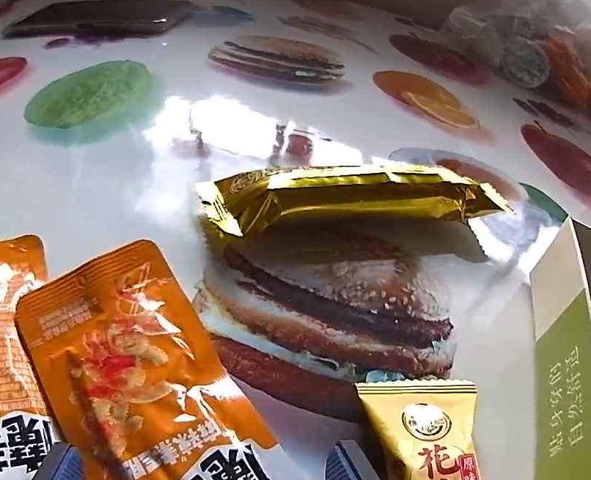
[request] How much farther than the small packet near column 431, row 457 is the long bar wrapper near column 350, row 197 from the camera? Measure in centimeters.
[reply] 7.2
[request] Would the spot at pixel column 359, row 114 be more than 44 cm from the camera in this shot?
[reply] No.
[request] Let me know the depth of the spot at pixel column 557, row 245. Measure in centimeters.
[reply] 16.4
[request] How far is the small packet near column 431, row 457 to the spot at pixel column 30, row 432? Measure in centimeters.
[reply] 11.1
